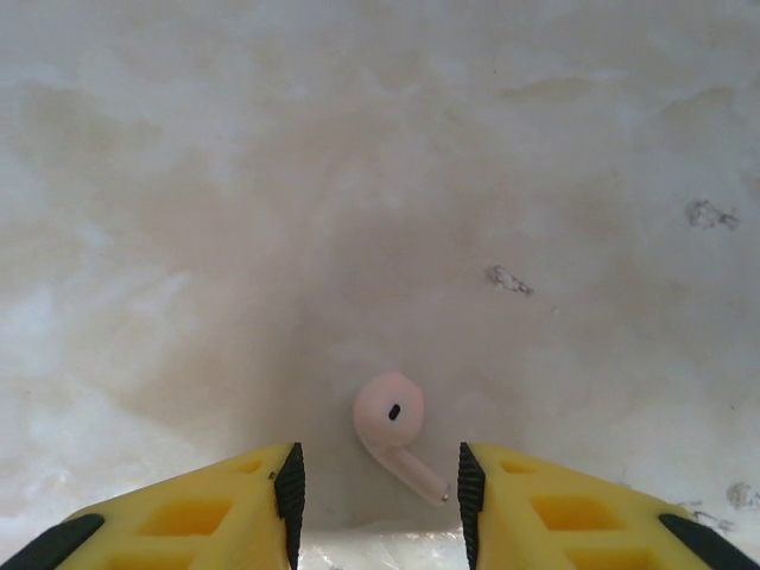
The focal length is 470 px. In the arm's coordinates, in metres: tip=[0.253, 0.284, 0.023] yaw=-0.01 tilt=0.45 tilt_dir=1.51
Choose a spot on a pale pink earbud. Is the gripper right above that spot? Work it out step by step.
Pale pink earbud: at (388, 406)
Going straight down, the gripper lands at: (381, 440)
Offset right in the image ≈ 0.002 m
Offset up in the image ≈ 0.008 m
Image right, in the arm's axes = (cos(yaw), sin(yaw)) = (cos(-0.01), sin(-0.01)) = (1.000, -0.010)
Image up, in the arm's axes = (-sin(yaw), cos(yaw)) = (0.010, 1.000)
Move = offset right × image right + offset up × image up = 0.002 × (1.000, -0.010) + 0.008 × (0.010, 1.000) = (0.002, 0.008) m
Goal = tip + move = (0.253, 0.284) + (0.002, 0.008) = (0.255, 0.292) m
Distance to move = √(0.002² + 0.008²) = 0.008 m
Lined up (within 0.02 m)? 0.008 < 0.02, so yes
